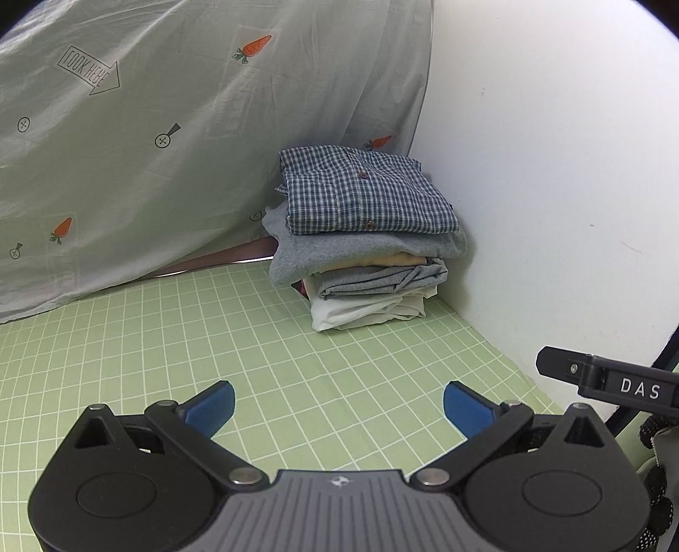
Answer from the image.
Query: Please report the distance between the lens and the green grid mat at x=348, y=361. Answer in a sentence.
Result: The green grid mat at x=348, y=361 lies at roughly 45.5 cm from the camera.
Query: Quick check: how far is the green grid mat at x=348, y=361 from the blue checked shirt at x=365, y=195? Answer in a sentence.
Result: The distance of the green grid mat at x=348, y=361 from the blue checked shirt at x=365, y=195 is about 25.2 cm.
Query: Which is the closer of the two, pixel x=526, y=346 or the white wall at x=552, y=170? Answer in a sentence.
Result: Out of pixel x=526, y=346 and the white wall at x=552, y=170, closest to the camera is the white wall at x=552, y=170.
Query: please estimate depth for the grey garment at x=357, y=251
Answer in a sentence.
Result: The photo places the grey garment at x=357, y=251 at a depth of 47.3 cm.
Query: Checking: how far is the blue checked shirt at x=365, y=195 from my camera right now? Answer in a sentence.
Result: The distance between the lens and the blue checked shirt at x=365, y=195 is 46.7 cm.
Query: Is distance camera to pixel x=174, y=449 smaller than 10 cm? (yes/no)
Result: Yes.
Query: Any idea how far the grey garment at x=357, y=251 is from the white wall at x=552, y=170? Answer in a sentence.
Result: Between the grey garment at x=357, y=251 and the white wall at x=552, y=170, the distance is 33.4 cm.
